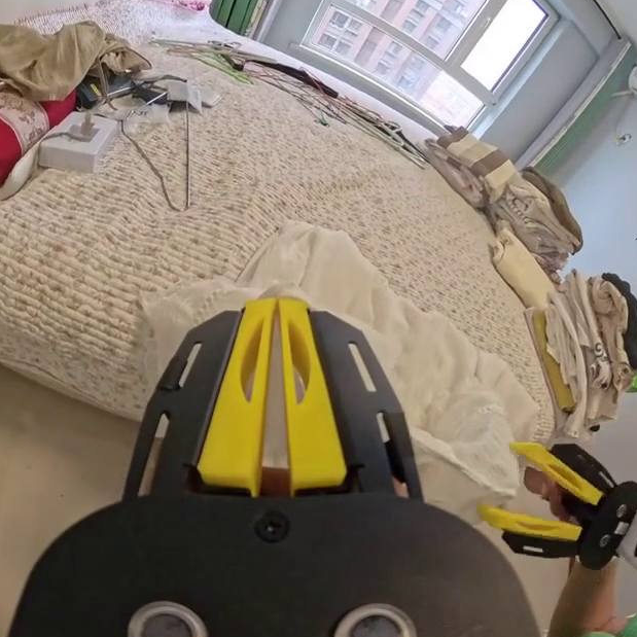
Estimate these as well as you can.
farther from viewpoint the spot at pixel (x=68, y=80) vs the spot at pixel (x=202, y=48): The spot at pixel (x=202, y=48)
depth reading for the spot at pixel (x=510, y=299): 73.3 cm
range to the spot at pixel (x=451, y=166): 104.2 cm
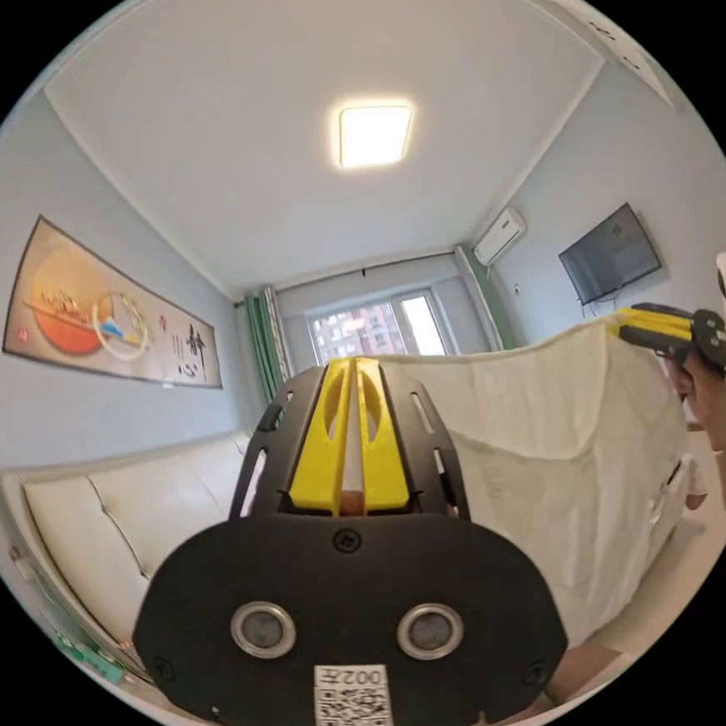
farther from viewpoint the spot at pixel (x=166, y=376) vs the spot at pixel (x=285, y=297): The spot at pixel (x=285, y=297)
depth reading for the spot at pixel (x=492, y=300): 296.8 cm
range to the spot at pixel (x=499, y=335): 290.3 cm
